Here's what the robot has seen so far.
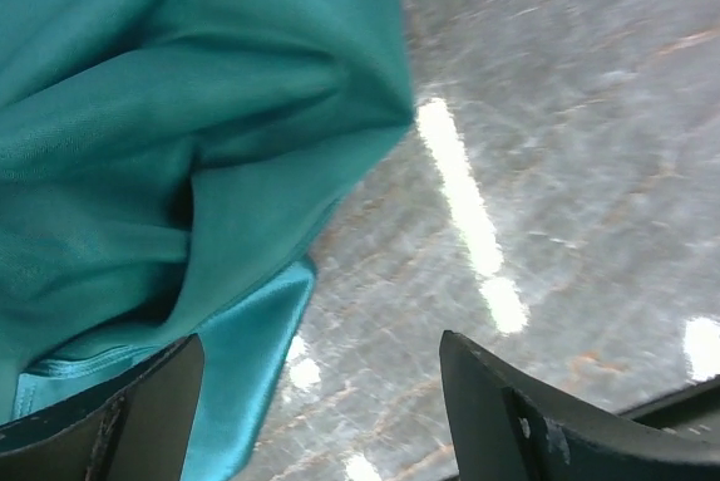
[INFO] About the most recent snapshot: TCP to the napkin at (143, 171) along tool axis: 6.1 centimeters.
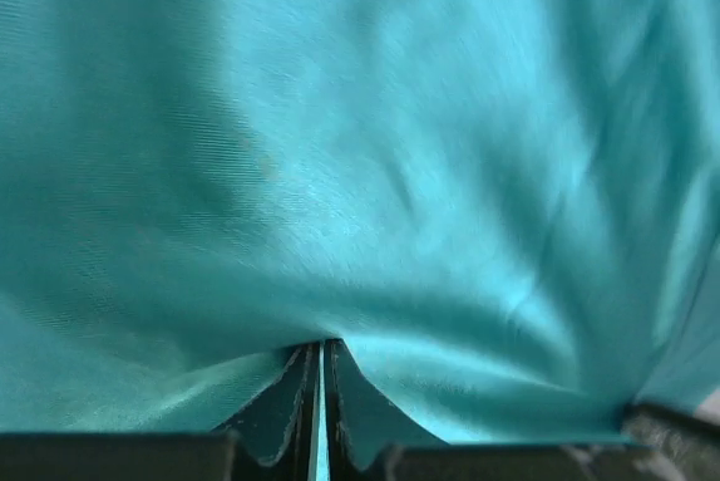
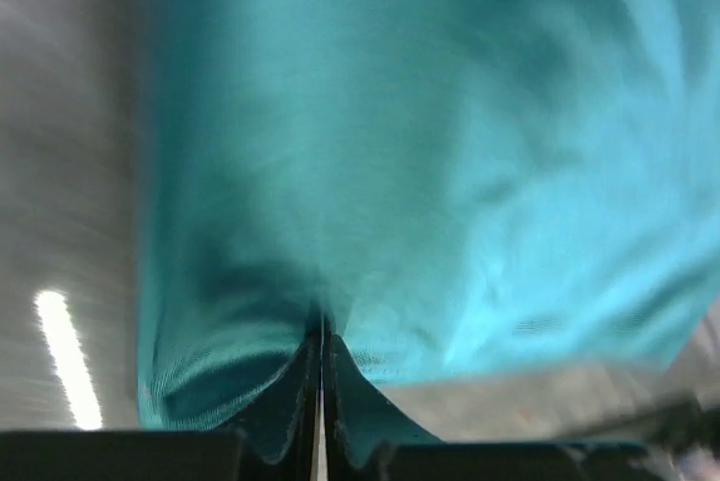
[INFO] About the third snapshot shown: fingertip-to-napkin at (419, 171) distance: 5.9 centimeters.
